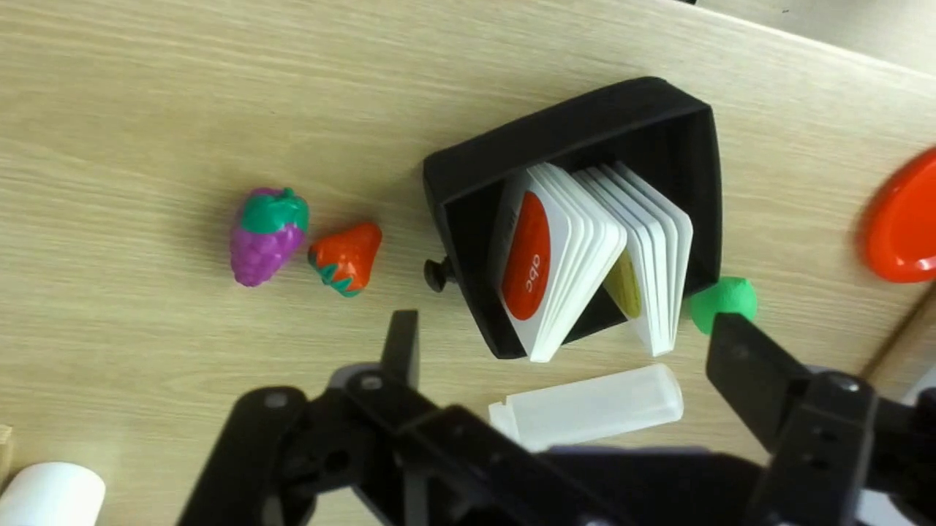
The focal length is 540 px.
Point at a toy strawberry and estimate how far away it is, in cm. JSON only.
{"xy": [347, 255], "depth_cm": 34.5}
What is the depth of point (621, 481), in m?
0.089
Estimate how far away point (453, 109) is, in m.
0.343
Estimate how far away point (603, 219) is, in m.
0.286
